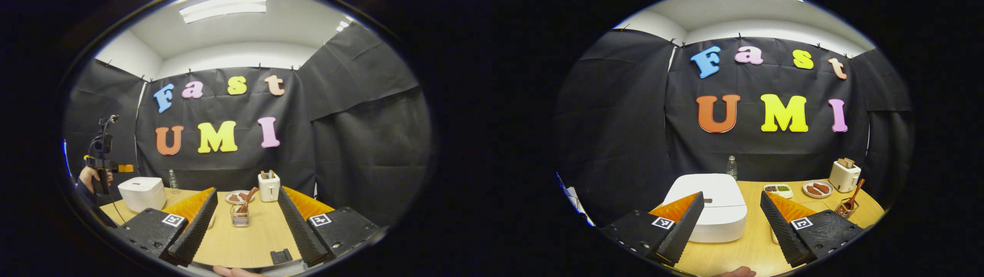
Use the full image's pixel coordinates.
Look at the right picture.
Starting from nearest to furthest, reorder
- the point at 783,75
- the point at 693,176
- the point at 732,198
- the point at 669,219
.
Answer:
the point at 669,219 < the point at 732,198 < the point at 693,176 < the point at 783,75

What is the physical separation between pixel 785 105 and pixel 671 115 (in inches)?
33.82

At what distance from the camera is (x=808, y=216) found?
0.068 metres

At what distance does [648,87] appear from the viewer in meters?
0.648

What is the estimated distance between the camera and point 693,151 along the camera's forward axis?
2.878 feet

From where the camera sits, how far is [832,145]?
0.773m

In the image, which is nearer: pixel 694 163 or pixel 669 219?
pixel 669 219

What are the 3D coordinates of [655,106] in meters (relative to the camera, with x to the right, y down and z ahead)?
(-0.613, -0.280, 0.738)

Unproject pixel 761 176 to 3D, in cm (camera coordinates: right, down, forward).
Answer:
(17.8, 30.9, 87.3)

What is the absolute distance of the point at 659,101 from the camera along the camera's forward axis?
75.9 centimetres

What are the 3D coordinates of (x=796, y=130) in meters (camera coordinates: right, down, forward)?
(0.430, -0.079, 0.819)

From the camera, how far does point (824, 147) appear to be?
787mm

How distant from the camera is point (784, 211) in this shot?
9.1 centimetres

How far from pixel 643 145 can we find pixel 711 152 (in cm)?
51.3

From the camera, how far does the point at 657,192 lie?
0.741 metres

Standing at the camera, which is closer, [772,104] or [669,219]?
[669,219]

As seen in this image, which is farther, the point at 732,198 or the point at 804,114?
the point at 804,114

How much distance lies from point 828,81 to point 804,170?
2.933 ft

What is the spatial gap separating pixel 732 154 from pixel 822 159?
0.721m

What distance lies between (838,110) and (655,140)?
1.457 meters

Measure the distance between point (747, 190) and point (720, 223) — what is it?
48.0 cm

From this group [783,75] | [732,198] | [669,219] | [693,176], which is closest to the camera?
[669,219]

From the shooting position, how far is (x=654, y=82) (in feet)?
2.220
